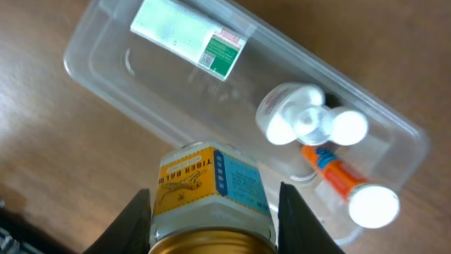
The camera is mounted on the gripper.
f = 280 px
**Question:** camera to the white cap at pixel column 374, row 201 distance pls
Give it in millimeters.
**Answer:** Depth: 204 mm.

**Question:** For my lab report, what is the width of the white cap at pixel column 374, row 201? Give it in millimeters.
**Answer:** Best guess: 36 mm.

